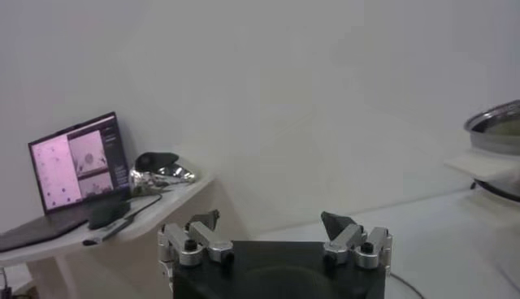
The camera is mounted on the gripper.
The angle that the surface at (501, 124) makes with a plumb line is 15 degrees.
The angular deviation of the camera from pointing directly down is 82 degrees.
